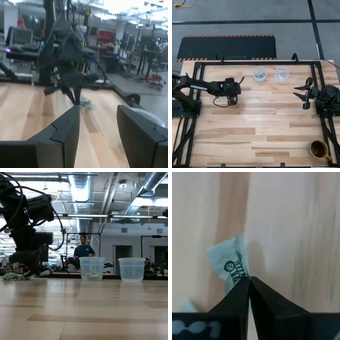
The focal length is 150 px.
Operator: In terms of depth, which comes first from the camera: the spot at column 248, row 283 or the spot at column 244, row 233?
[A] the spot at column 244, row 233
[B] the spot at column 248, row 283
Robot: B
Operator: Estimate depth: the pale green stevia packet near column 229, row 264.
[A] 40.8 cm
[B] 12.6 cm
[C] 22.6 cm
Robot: B
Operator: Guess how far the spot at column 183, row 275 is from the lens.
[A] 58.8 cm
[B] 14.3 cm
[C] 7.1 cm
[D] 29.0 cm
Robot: B
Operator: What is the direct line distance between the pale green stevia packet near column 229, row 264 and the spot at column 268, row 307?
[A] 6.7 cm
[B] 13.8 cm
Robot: A
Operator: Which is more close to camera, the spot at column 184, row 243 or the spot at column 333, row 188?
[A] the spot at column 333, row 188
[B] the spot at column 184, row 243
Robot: A
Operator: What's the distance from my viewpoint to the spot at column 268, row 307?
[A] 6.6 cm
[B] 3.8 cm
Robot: A
